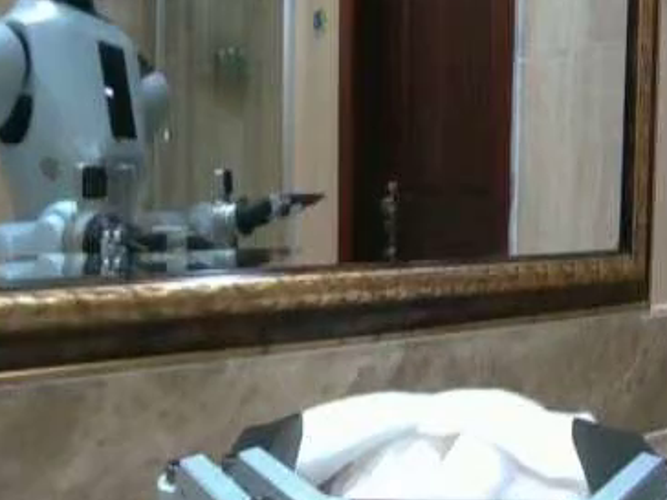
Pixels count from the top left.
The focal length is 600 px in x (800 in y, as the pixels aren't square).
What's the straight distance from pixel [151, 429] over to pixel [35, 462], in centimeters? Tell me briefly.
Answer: Just about 7.2 cm.
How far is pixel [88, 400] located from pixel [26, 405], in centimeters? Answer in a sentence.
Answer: My estimate is 3.7 cm.
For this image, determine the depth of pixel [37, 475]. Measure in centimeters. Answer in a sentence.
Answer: It's about 42.8 cm away.
